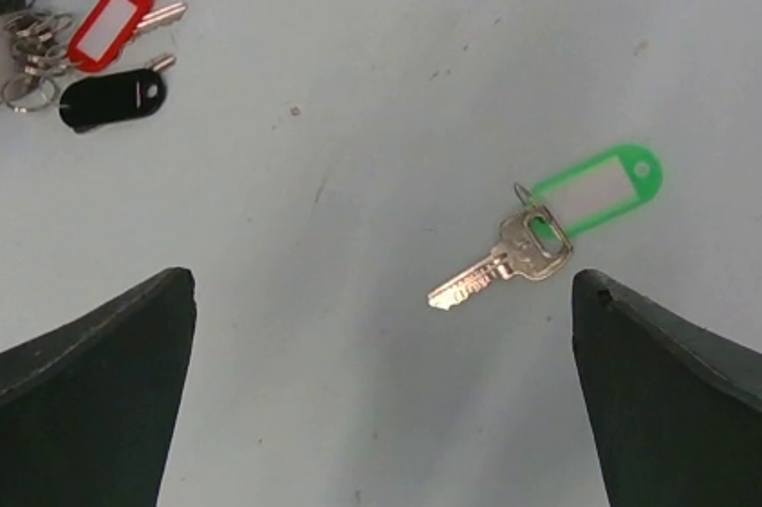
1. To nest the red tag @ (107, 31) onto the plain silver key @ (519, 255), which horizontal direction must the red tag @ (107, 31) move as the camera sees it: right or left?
Right.
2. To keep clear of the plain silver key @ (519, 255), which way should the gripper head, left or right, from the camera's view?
Left.
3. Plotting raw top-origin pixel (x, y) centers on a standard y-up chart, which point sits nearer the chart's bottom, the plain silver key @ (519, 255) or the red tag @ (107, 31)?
The red tag.
